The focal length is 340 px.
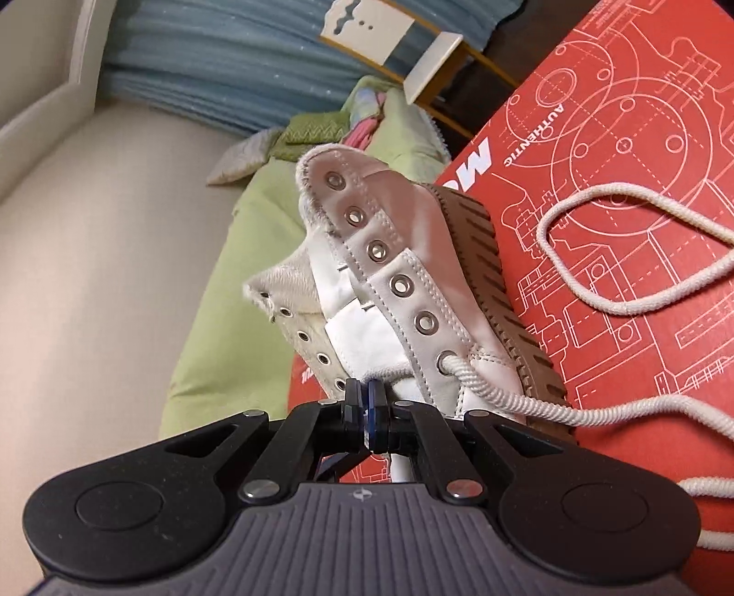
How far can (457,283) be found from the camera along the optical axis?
15.3 centimetres

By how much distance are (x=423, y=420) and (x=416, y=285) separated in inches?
2.39

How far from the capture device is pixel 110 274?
4.227 feet

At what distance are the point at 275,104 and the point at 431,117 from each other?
1.161 metres

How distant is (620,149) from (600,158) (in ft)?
0.048

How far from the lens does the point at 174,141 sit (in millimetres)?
1908

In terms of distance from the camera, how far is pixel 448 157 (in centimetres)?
135.1

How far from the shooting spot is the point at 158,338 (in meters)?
1.282

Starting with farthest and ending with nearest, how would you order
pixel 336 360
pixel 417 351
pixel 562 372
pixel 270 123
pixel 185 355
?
pixel 270 123 → pixel 185 355 → pixel 336 360 → pixel 562 372 → pixel 417 351

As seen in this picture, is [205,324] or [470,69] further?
[470,69]

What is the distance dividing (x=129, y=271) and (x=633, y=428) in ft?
5.797

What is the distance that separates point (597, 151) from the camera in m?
0.154

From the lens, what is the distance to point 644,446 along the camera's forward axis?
9.8cm

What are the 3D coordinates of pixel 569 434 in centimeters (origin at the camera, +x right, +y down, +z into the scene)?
(9.4, 5.6, 12.9)

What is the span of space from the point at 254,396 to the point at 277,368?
13.4 cm

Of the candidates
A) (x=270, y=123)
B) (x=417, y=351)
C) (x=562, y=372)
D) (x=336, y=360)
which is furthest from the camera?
(x=270, y=123)

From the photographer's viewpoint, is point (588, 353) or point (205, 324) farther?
point (205, 324)

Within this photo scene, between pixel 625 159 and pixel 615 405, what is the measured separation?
0.131 metres

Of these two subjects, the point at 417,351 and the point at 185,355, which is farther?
the point at 185,355

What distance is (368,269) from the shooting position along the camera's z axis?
0.442 feet

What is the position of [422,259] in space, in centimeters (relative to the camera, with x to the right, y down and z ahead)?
(2.5, -2.3, 14.4)

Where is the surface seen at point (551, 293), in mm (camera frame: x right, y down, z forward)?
(103, -11, 169)

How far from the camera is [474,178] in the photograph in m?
0.265
